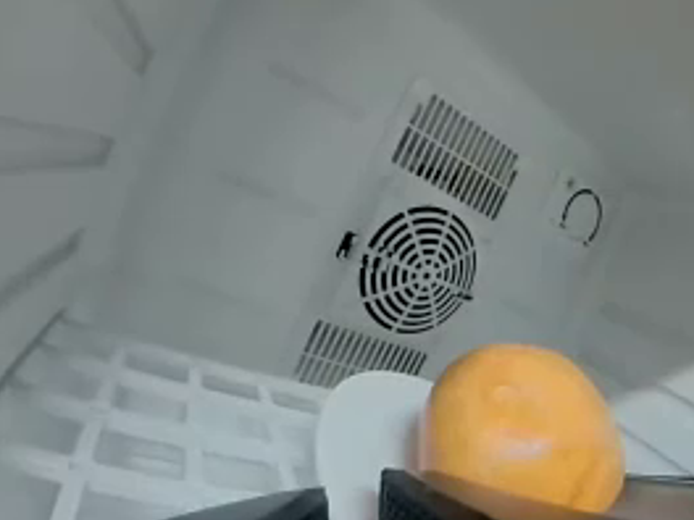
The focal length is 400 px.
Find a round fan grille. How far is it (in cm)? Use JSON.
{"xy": [419, 261], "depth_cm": 22.8}
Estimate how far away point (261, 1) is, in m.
0.167
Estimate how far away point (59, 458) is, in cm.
9.3
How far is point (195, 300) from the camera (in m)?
0.201
